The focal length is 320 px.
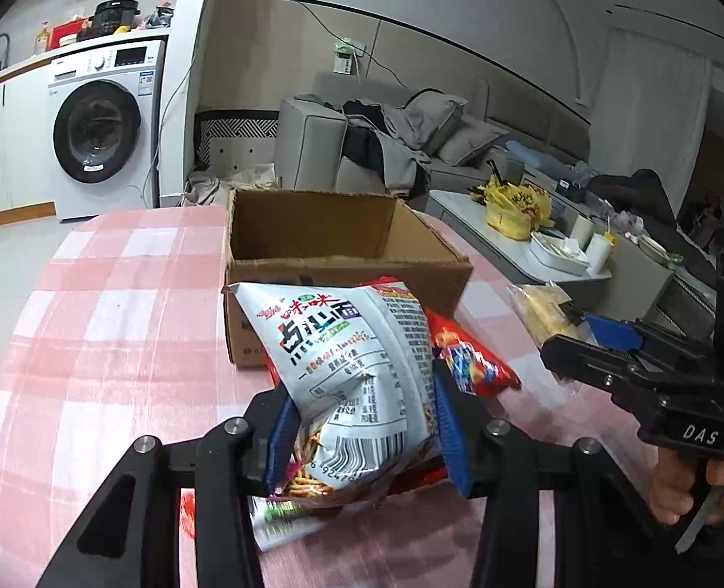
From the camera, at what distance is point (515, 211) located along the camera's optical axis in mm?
1218

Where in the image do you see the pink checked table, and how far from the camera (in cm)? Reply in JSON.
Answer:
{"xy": [117, 321], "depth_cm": 33.3}

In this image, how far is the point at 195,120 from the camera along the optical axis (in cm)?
199.2

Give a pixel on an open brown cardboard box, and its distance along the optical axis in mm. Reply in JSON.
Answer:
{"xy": [335, 248], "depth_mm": 495}

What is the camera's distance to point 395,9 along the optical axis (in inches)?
78.43

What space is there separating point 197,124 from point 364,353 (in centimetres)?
268.8

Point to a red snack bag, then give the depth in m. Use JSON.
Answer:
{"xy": [470, 363], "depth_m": 0.268}

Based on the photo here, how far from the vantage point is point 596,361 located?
0.097m

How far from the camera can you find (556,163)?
2879 millimetres

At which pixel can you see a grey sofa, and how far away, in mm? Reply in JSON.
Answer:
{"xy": [311, 145], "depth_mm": 1408}

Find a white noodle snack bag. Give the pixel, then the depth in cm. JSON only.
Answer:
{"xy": [345, 367], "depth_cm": 9.9}

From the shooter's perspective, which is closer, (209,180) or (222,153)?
(209,180)

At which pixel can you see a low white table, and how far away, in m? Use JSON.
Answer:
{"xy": [506, 250], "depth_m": 1.123}

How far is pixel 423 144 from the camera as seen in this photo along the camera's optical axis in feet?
6.884

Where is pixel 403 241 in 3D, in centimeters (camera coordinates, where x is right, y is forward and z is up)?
(6.4, 48.6, 8.1)

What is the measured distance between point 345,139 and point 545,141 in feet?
11.269

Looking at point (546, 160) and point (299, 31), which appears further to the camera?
point (546, 160)

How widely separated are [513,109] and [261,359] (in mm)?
3967

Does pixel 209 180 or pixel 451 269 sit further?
pixel 209 180

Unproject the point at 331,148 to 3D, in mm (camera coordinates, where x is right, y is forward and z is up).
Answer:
(-153, 1466, 722)

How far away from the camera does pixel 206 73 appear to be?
1832 millimetres

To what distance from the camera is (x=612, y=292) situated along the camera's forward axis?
54.51 inches

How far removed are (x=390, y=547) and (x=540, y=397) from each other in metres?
0.293
